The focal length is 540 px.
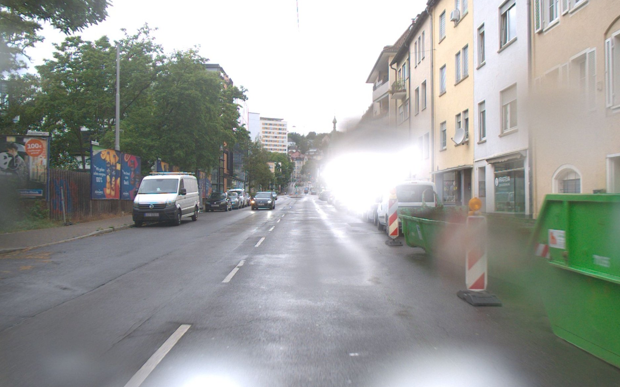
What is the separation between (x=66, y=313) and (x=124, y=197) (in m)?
25.7

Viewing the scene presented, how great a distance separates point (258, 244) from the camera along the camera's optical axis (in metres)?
14.7

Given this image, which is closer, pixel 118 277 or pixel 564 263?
pixel 564 263

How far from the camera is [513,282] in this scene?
9167mm

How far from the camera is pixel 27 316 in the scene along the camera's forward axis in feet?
20.5

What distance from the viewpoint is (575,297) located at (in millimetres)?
5512

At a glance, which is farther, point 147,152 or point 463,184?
point 147,152

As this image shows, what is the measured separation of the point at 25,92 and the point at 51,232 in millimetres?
38610

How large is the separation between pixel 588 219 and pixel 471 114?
21616 millimetres

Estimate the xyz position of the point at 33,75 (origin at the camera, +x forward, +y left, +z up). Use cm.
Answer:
(5198, 2668, 1084)

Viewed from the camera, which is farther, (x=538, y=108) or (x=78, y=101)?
(x=78, y=101)

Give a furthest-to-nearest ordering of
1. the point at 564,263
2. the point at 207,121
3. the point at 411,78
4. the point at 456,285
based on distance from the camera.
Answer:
1. the point at 207,121
2. the point at 411,78
3. the point at 456,285
4. the point at 564,263

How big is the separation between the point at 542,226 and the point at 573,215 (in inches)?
27.5

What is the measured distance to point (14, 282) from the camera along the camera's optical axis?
8.51 metres

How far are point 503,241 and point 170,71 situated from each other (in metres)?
38.8

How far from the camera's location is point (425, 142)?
1359 inches

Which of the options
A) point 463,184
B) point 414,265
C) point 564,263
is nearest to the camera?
point 564,263

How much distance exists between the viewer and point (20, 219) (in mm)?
21338

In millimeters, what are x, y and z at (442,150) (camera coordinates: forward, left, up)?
(30840, -7668, 2362)

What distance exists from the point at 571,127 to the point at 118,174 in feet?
75.2

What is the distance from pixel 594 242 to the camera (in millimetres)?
5054

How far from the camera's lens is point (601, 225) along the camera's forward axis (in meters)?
4.96

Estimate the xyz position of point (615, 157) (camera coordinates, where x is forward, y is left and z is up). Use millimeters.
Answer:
(13993, -8055, 897)
